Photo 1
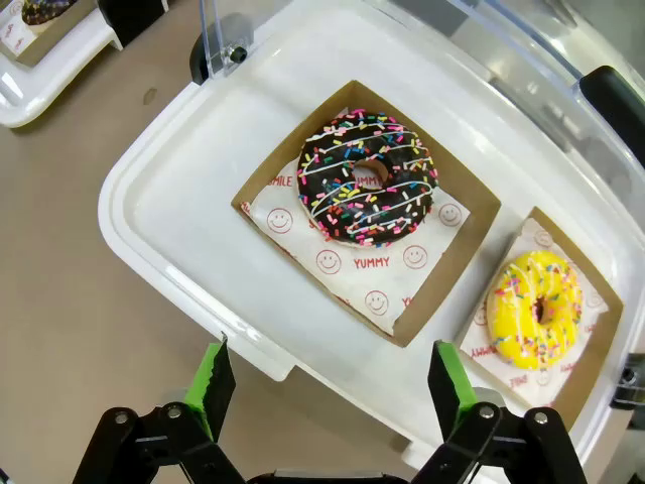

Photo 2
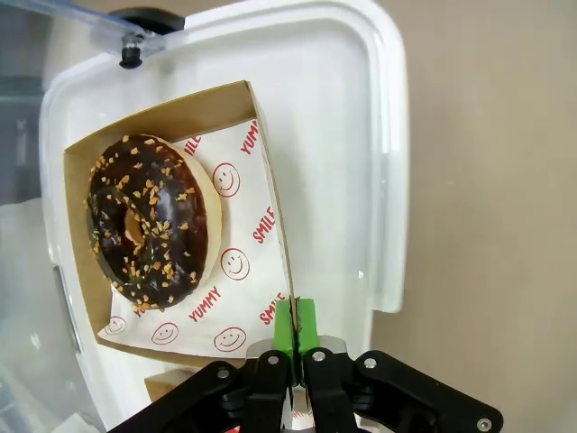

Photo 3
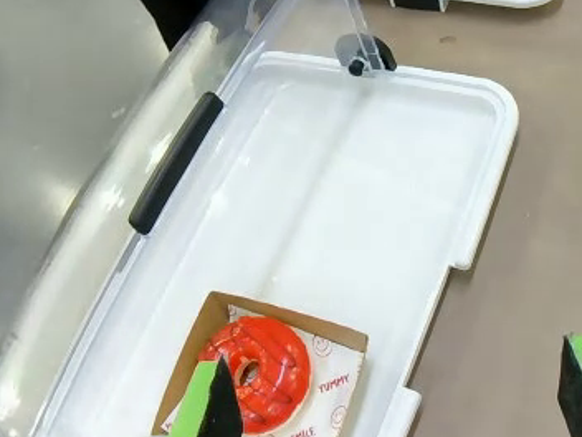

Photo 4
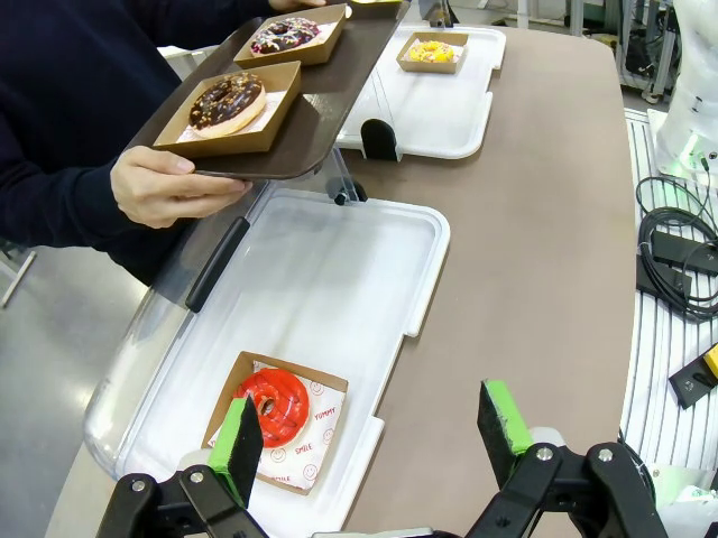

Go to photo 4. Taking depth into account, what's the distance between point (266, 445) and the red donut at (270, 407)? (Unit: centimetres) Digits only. 4.2
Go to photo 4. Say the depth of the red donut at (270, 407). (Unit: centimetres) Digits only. 41.7
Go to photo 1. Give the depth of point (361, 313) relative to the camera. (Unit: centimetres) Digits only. 24.3
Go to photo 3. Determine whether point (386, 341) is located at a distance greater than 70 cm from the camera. Nope
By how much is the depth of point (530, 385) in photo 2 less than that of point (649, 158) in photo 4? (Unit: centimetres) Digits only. 53.0
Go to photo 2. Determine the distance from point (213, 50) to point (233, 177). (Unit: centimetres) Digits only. 9.2
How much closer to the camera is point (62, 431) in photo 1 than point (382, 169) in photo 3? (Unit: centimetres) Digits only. 31.5
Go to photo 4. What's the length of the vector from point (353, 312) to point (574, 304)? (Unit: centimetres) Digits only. 27.2
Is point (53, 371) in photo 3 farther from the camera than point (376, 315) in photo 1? Yep
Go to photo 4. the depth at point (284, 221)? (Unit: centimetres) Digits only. 60.7
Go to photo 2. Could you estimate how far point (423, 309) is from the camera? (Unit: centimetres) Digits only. 19.0
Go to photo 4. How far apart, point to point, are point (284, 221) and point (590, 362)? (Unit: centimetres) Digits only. 46.5
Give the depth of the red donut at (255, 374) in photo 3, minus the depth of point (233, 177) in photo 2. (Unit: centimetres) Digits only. 27.0
